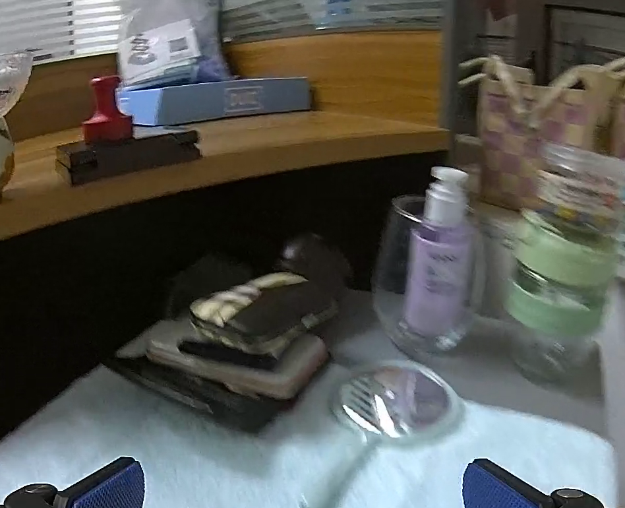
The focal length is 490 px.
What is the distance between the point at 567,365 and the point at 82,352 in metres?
0.951

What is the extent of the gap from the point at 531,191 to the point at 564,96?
0.144m

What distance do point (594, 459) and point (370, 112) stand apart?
53.8cm

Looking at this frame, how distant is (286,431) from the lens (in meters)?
0.312

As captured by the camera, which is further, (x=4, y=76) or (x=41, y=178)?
(x=41, y=178)

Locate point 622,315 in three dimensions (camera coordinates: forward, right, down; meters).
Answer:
(0.484, 0.357, 0.056)

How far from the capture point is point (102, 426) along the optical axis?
31.4 centimetres

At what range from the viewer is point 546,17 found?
4.177ft

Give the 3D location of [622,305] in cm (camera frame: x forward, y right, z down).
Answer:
(48.4, 35.6, 4.4)

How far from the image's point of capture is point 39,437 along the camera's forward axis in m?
0.299

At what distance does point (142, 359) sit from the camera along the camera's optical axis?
0.342m

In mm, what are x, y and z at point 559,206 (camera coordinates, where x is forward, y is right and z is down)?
(316, 172, -39)

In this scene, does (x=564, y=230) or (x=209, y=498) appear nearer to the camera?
(x=209, y=498)

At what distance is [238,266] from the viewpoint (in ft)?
3.227

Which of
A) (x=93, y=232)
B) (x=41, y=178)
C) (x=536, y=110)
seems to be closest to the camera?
(x=41, y=178)

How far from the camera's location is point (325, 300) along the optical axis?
0.363m

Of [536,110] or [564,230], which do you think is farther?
[536,110]

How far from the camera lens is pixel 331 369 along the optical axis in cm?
37.9

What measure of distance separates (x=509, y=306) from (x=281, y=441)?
20.4 centimetres

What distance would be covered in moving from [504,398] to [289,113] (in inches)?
21.27

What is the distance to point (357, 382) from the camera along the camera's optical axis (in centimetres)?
35.9

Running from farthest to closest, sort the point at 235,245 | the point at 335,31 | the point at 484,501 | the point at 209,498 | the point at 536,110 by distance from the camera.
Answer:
the point at 235,245
the point at 335,31
the point at 536,110
the point at 209,498
the point at 484,501

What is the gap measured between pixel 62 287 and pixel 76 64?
44.7 cm
